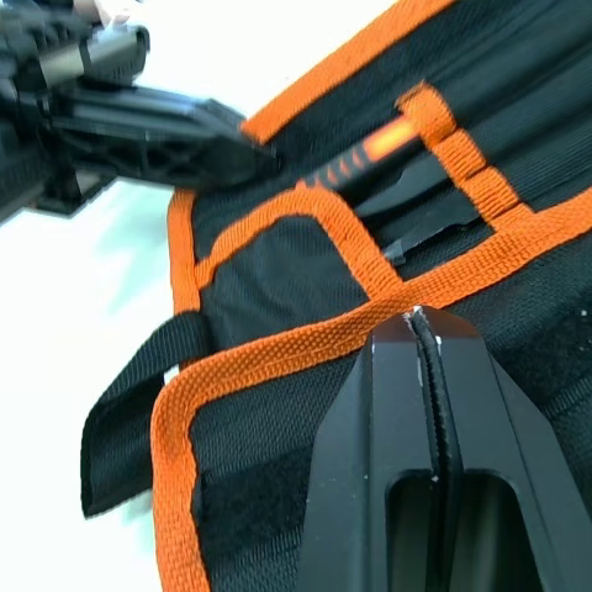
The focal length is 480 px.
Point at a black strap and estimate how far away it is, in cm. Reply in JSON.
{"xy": [116, 444], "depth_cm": 11.7}
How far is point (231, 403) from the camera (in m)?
0.114
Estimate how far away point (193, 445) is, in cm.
11.2
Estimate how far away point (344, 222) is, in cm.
13.7
